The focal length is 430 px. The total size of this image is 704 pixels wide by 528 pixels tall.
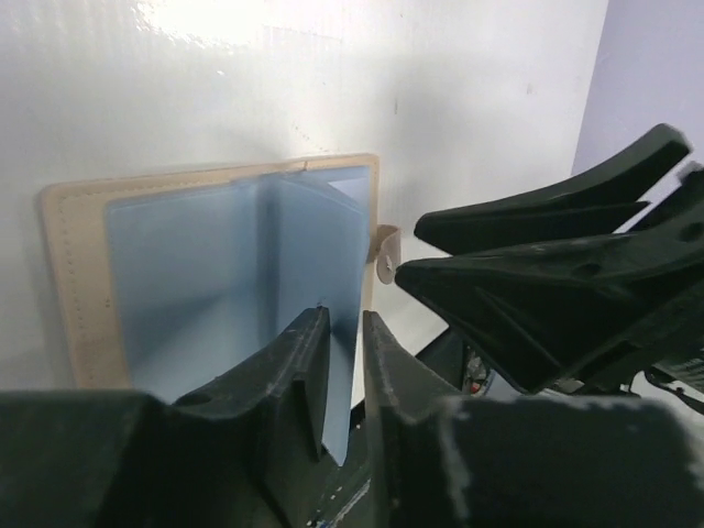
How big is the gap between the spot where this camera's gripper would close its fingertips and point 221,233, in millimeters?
56

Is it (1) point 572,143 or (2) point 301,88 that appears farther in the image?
(1) point 572,143

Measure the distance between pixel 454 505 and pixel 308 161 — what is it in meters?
0.176

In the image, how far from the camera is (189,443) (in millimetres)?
43

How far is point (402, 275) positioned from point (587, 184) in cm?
9.4

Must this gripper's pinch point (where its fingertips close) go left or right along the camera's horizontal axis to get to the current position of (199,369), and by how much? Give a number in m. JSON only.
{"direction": "left", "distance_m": 0.057}

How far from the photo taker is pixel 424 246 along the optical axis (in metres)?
0.306

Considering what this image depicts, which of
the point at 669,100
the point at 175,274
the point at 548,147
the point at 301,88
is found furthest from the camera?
the point at 669,100

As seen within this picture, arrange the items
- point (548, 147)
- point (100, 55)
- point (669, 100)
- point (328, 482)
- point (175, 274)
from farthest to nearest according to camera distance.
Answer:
point (669, 100) > point (548, 147) > point (328, 482) > point (175, 274) > point (100, 55)

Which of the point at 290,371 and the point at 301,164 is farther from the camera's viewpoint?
the point at 301,164

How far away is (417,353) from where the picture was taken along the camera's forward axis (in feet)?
1.170

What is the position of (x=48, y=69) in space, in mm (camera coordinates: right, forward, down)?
(-78, 108, -50)

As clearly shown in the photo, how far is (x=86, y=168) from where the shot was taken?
0.393ft

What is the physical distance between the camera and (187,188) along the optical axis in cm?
14.6

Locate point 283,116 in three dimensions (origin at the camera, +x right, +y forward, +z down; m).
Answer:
(-0.030, 0.173, -0.061)

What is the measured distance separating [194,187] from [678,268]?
16.3 cm

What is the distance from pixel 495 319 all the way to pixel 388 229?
0.283 feet

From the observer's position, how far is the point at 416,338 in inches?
13.42

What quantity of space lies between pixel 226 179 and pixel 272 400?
0.356 ft

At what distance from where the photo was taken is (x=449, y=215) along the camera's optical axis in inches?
8.72

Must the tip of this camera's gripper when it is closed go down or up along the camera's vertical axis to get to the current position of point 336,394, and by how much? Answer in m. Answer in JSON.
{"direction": "down", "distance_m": 0.031}

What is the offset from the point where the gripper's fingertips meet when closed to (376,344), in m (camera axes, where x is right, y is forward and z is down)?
(0.009, -0.045, 0.002)

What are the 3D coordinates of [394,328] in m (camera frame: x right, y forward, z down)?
(0.027, 0.304, 0.042)

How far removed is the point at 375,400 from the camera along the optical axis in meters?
0.072

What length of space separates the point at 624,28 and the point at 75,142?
2.397 ft

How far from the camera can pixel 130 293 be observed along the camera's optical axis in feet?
0.455

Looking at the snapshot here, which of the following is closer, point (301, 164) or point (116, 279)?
point (116, 279)
